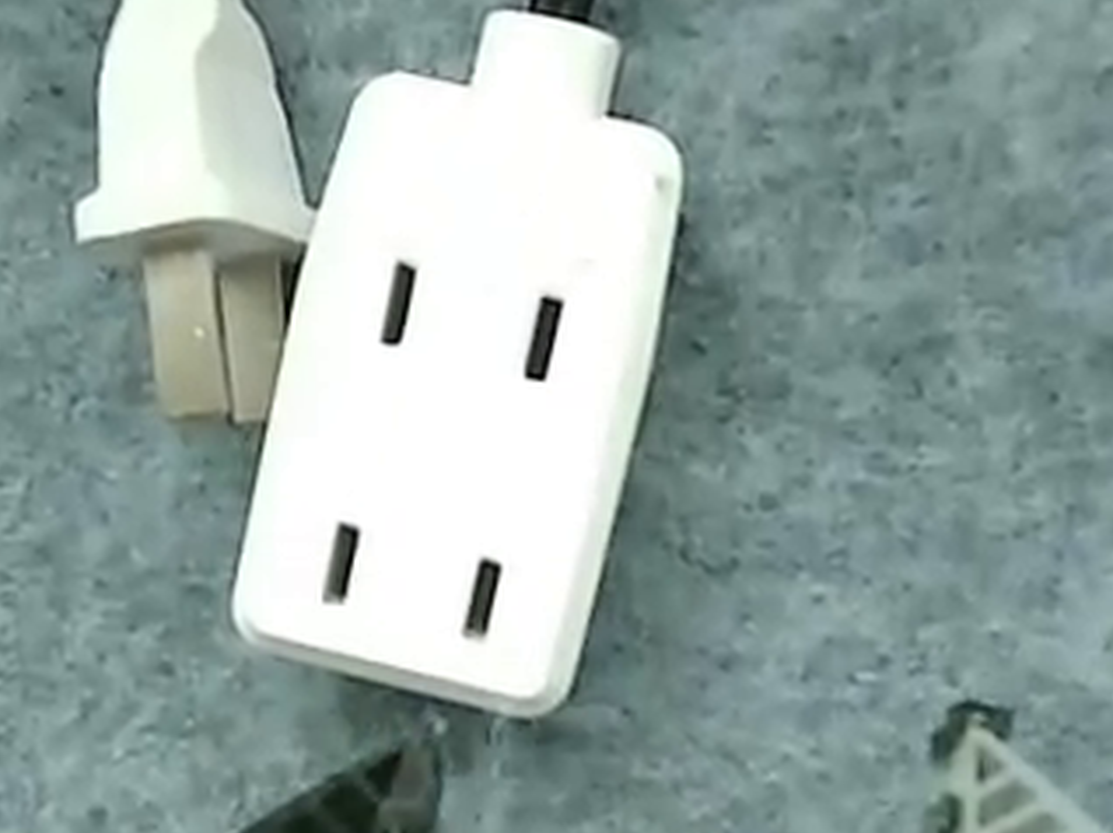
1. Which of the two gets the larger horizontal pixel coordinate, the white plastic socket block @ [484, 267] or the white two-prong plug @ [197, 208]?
The white plastic socket block.
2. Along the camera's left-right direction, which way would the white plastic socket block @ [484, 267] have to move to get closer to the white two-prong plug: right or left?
Left.
